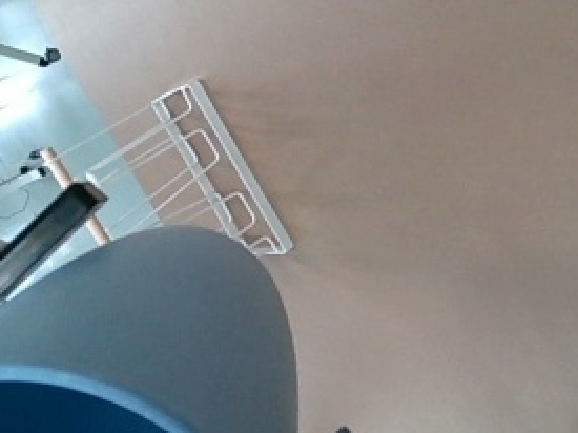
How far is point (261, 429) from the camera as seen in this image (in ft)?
0.460

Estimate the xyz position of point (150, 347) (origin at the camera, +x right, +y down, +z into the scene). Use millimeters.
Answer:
(-22, 21, 135)

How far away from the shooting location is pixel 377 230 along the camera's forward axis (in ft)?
2.670

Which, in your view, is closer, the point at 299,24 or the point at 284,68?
the point at 299,24

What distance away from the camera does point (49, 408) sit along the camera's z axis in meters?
0.194

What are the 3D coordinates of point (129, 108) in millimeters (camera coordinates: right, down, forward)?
(-225, -154, 1168)

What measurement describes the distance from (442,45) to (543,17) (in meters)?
0.100

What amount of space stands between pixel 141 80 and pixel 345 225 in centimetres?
38.1

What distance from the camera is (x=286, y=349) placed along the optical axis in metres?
0.178

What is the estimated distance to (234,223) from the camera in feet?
3.601

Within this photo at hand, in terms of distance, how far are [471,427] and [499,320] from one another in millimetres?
217

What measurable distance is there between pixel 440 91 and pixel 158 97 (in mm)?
511

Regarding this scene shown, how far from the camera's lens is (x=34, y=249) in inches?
12.34

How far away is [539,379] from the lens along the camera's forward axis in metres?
0.733

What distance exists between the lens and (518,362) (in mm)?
748

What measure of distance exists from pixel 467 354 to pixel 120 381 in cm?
73.0

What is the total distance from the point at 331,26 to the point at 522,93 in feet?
0.648

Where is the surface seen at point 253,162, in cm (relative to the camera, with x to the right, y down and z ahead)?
(-4.0, -6.3, 95.6)

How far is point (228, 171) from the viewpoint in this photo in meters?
1.016
